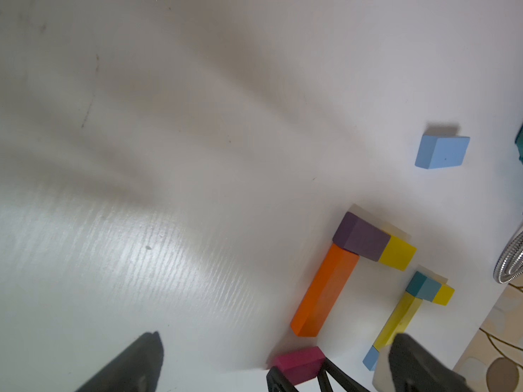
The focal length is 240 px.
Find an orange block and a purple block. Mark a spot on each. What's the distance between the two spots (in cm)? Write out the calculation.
Orange block: at (339, 263), depth ~ 21.4 cm
Purple block: at (358, 236), depth ~ 21.2 cm
Offset in the image plane ~ 2.8 cm
Depth offset = 21.4 - 21.2 = 0.2 cm
Straight-line distance = sqrt(offset in the image plane**2 + depth offset**2) = sqrt(2.8**2 + 0.2**2) = 2.8 cm
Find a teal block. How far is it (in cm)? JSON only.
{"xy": [424, 288], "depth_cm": 31.9}
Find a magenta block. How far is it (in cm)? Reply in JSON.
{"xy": [299, 364], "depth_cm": 23.4}
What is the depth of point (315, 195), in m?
0.190
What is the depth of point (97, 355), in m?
0.151
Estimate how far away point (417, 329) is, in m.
0.400
